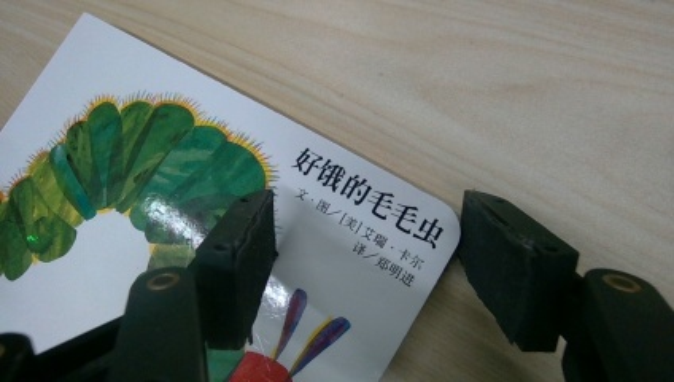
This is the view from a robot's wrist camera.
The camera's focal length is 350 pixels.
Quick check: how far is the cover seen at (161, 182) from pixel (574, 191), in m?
0.152 m
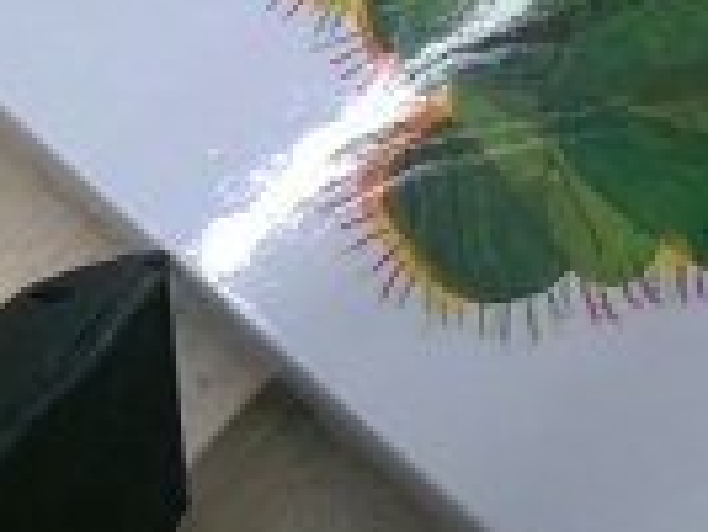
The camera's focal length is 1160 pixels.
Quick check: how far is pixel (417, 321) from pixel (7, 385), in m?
0.031 m
